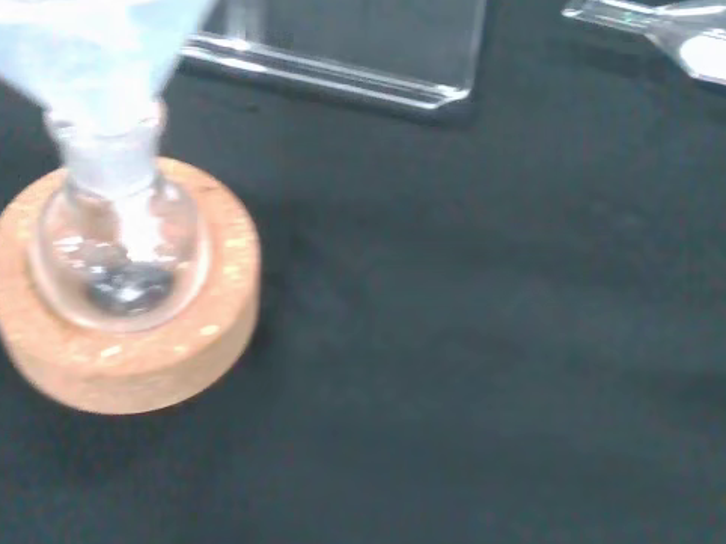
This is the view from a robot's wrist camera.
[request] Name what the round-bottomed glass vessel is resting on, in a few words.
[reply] A tan, cork-like ring
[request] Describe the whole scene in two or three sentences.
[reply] A round-bottomed glass flask sits in a tan, cork-like ring on a dark grey surface, with a pale, blurry, translucent object at its mouth. A clear, flat item with a rounded corner is at the top of the view, and part of another clear item shows in the top right corner. The rest of the surface is mostly empty.
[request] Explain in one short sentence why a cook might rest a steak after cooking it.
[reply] Resting helps the meat keep more of its juices when it is cut.
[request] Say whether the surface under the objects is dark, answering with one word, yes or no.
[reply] Yes
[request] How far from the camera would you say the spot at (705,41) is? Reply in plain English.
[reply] It's about 15.6 in away.
